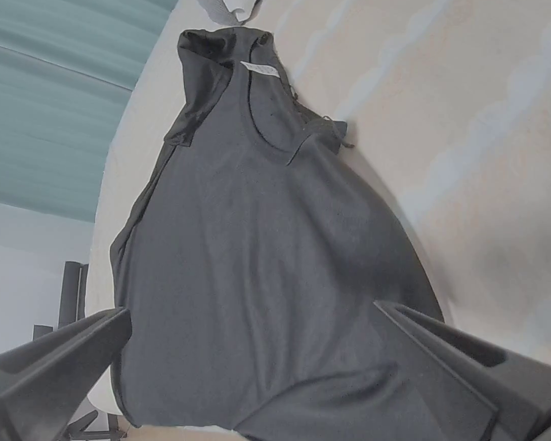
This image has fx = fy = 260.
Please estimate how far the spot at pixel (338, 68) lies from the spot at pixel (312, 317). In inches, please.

6.6 in

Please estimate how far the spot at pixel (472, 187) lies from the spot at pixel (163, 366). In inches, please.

14.0 in

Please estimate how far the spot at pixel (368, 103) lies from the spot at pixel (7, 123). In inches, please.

92.0 in

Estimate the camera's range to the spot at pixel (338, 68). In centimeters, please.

17.0 cm

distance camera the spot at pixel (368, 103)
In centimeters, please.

14.9 cm

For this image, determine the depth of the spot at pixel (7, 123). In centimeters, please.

122.4 cm

